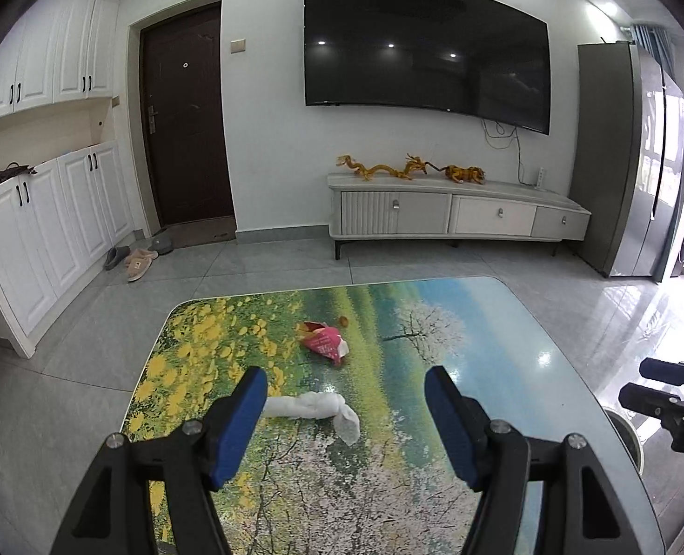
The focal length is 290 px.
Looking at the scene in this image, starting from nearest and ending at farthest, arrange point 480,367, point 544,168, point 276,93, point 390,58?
point 480,367, point 390,58, point 276,93, point 544,168

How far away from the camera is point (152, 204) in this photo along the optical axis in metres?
2.071

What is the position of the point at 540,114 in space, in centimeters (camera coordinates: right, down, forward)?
(128.2, -109.7, 129.9)

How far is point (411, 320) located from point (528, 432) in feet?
0.716

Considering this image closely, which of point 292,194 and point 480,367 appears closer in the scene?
point 480,367

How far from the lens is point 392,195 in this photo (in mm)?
1363

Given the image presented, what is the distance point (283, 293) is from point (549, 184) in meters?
2.133

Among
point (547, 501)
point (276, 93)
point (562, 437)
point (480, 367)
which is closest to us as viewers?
point (547, 501)

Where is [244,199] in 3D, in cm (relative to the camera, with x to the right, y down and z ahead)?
(-59.3, -48.3, 163.3)

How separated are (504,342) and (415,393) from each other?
156 millimetres

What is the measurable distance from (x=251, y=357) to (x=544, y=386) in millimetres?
367

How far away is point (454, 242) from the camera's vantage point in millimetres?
1678

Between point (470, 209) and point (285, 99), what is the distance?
118.3 cm

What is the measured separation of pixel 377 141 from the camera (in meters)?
1.485

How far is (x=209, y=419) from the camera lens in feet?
0.243

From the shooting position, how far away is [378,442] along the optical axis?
235 mm

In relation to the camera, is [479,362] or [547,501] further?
[479,362]

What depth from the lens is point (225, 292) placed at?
4.258ft

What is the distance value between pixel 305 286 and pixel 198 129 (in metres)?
1.689

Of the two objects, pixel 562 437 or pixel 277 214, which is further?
pixel 277 214

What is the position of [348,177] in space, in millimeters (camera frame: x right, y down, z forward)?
(34, -532, 1460)

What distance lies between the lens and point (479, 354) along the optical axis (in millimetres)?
323

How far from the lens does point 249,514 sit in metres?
0.169
